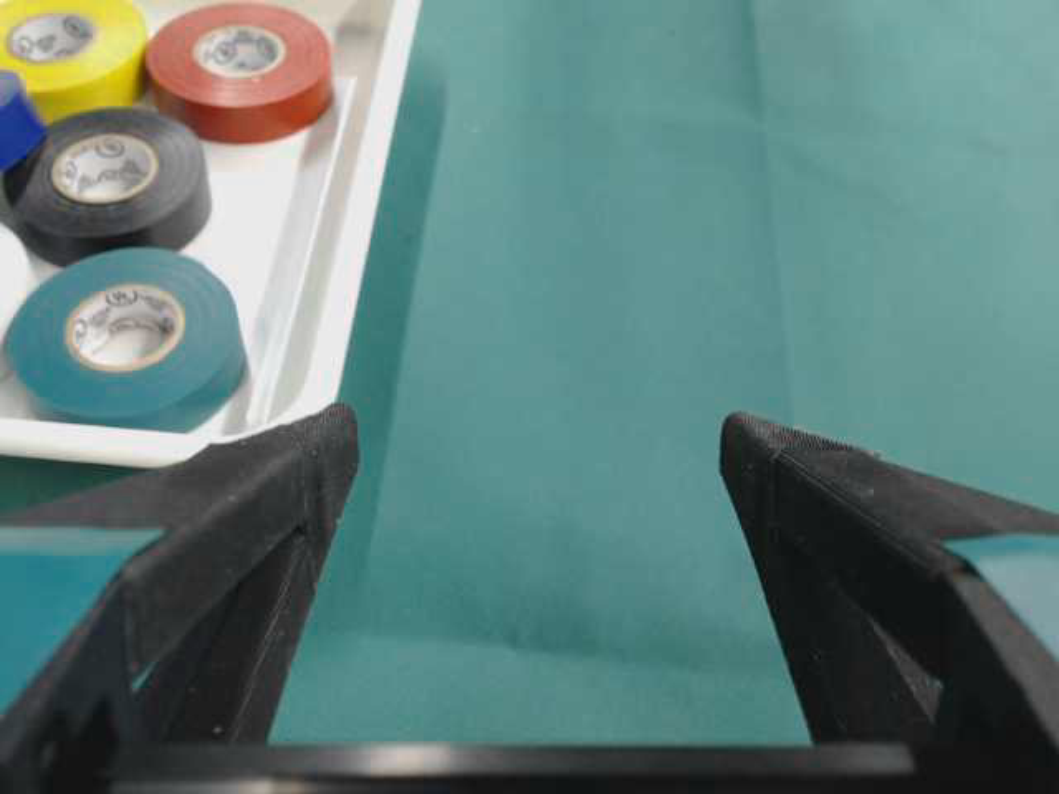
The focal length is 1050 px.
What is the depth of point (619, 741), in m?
0.289
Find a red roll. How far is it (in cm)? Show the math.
Location: (240, 70)
Edges: (149, 72), (330, 72)
Span in the image = 330 - 149 = 181 px
True span ~ 7.2 cm
Distance = focal length * true span / span in the image = 1050 * 7.2 / 181 = 41.8 cm
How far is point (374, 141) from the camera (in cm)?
37.7
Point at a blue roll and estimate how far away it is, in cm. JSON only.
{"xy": [126, 339], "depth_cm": 36.2}
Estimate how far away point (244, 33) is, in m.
0.445
